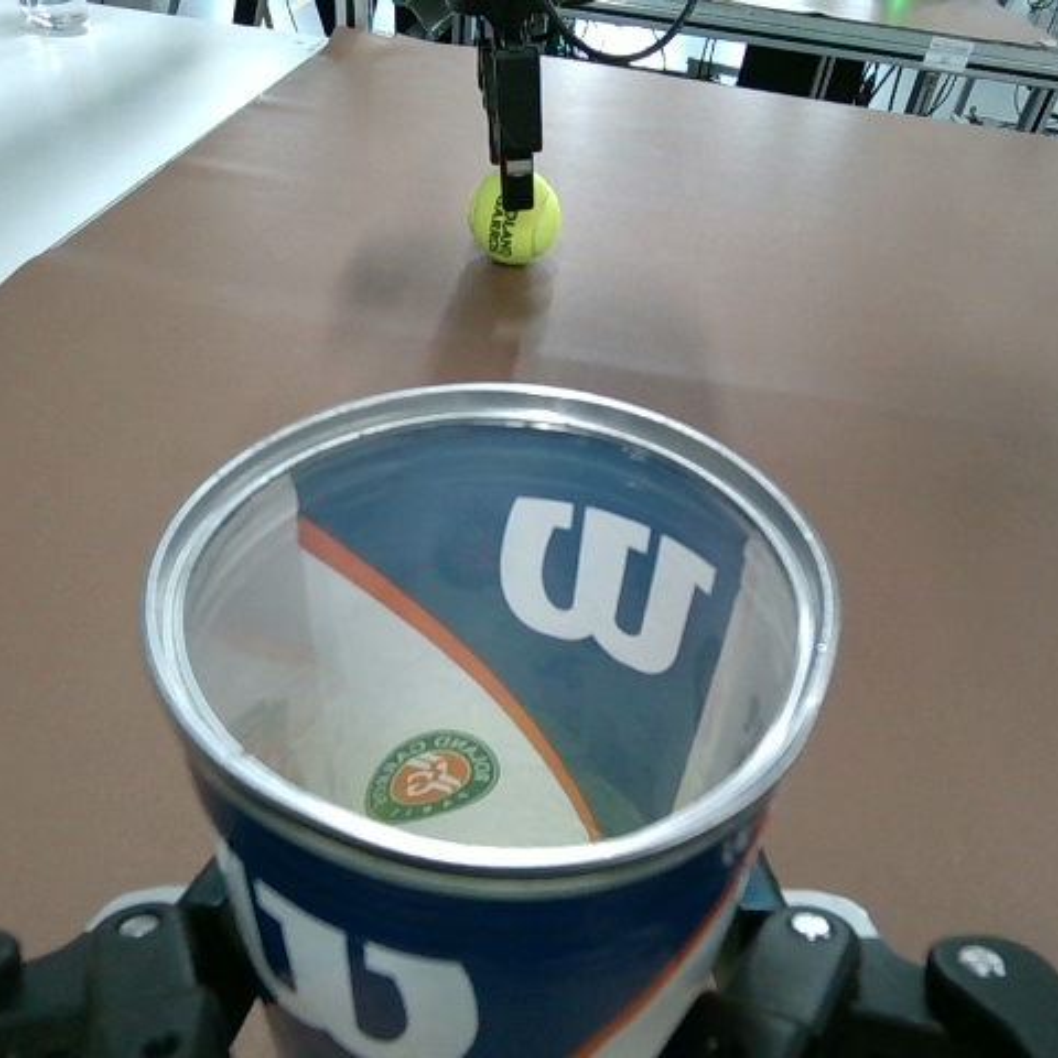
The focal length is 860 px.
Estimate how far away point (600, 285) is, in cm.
63.1
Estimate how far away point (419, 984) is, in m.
0.091
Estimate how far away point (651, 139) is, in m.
0.918
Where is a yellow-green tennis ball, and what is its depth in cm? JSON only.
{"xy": [516, 236], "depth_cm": 61.8}
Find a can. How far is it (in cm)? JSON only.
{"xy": [492, 644], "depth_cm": 15.8}
